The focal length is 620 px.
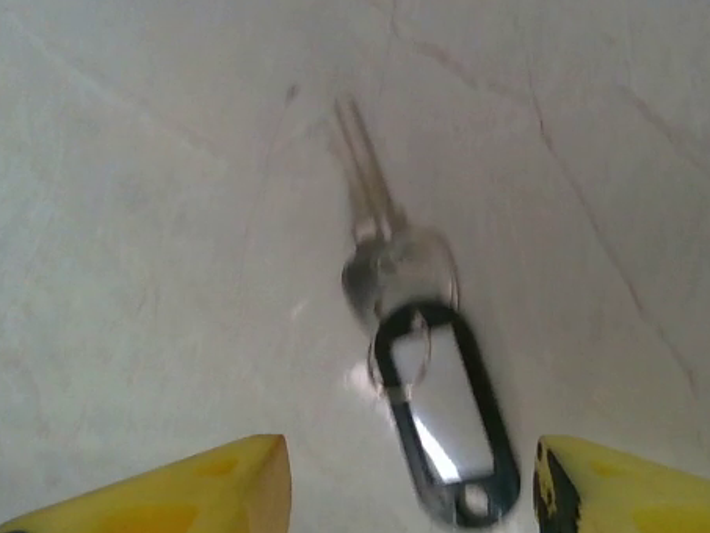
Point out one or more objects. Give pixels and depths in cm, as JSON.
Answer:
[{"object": "little metal key", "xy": [378, 226], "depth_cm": 13.2}, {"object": "table", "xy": [691, 93], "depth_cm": 10.3}, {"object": "black-headed key", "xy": [397, 268], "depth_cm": 13.1}]

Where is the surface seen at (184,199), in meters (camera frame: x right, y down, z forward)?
(-0.042, -0.017, 0.156)

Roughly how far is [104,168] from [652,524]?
0.496 ft

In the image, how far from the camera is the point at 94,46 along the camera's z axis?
0.545ft

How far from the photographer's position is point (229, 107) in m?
0.148

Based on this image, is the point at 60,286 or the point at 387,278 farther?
the point at 60,286

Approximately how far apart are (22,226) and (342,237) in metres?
0.104

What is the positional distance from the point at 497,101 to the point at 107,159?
0.105 meters

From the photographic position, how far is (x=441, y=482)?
0.129 metres

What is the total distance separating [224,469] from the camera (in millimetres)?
82

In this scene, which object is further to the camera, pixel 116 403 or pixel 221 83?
pixel 116 403

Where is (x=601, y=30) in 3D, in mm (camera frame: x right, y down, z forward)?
(46, -44, 109)

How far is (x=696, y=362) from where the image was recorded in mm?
106

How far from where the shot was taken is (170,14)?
0.506 feet

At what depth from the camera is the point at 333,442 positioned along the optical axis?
14.1cm

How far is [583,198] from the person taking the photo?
0.113m

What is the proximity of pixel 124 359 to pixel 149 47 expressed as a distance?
0.081 metres

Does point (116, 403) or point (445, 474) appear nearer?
point (445, 474)
